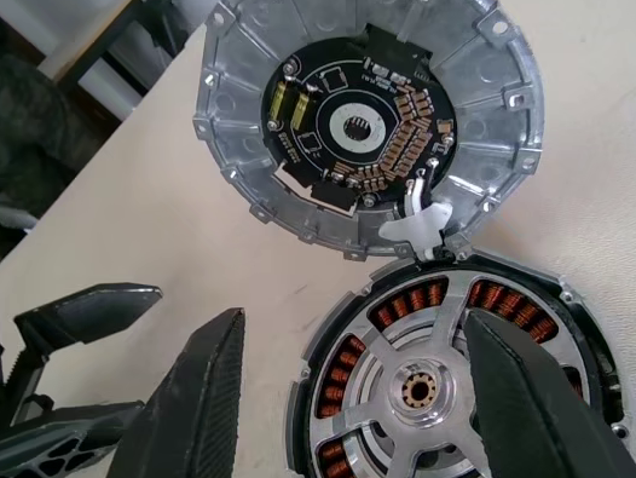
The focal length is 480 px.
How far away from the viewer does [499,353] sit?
0.083 metres

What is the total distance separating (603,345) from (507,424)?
58 millimetres

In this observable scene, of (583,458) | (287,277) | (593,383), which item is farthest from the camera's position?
(287,277)

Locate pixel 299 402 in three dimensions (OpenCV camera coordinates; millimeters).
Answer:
(-5, 47, 136)

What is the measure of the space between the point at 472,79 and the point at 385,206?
40 mm

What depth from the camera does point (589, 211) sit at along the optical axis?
16.1 cm

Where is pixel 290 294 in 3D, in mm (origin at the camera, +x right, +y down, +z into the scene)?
(-12, 25, 213)

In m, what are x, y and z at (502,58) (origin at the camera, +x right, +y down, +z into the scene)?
(0.042, -0.041, 0.111)

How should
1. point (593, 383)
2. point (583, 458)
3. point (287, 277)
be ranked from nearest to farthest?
point (583, 458) < point (593, 383) < point (287, 277)

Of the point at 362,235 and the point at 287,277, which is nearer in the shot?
the point at 362,235

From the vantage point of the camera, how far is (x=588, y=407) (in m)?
0.071

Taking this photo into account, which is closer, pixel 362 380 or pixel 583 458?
pixel 583 458

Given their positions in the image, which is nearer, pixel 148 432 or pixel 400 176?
pixel 148 432

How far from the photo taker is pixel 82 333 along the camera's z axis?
229mm

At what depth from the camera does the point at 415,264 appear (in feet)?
0.460

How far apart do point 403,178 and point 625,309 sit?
0.071 metres

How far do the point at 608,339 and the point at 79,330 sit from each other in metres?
0.219

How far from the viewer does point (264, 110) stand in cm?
12.9

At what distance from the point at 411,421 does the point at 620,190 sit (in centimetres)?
10.5

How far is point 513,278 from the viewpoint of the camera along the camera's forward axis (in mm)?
127

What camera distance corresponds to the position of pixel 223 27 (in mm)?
117

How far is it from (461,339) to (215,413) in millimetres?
76

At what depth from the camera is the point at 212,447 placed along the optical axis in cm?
6.8
